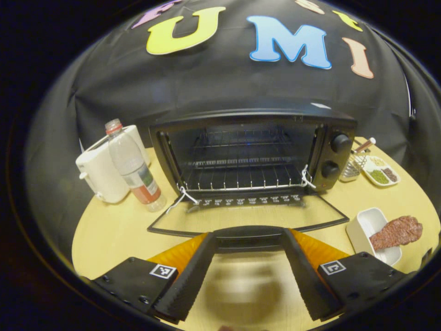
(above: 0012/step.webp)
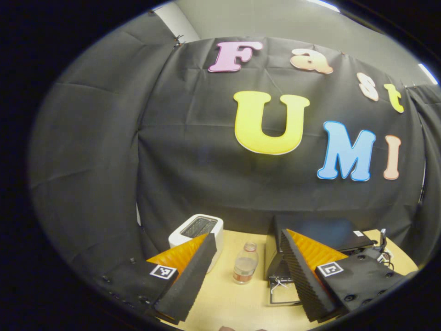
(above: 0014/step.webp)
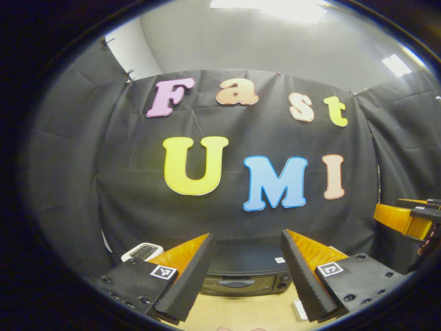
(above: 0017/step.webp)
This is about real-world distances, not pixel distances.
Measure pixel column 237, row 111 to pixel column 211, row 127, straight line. Looks like 7 in.
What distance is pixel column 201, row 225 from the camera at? Its depth is about 29 in.
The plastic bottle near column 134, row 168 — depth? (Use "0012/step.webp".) Looks like 10 in.
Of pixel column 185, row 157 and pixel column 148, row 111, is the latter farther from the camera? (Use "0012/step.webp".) Yes.
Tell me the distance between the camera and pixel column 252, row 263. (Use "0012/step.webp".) Looks like 7 in.
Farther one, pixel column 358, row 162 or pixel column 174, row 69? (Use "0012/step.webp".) Looks like pixel column 174, row 69.
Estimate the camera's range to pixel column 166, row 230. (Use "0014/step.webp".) I'd say 31 in.
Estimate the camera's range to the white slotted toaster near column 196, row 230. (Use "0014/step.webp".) About 18 in.
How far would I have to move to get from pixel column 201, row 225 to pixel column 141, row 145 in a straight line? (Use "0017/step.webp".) Somewhere around 25 in.
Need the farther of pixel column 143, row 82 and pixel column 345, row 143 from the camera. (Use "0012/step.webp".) I'd go with pixel column 143, row 82.
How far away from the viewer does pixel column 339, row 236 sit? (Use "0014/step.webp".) It's 12 in away.
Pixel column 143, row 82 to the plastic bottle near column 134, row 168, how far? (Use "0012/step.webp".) 18 in
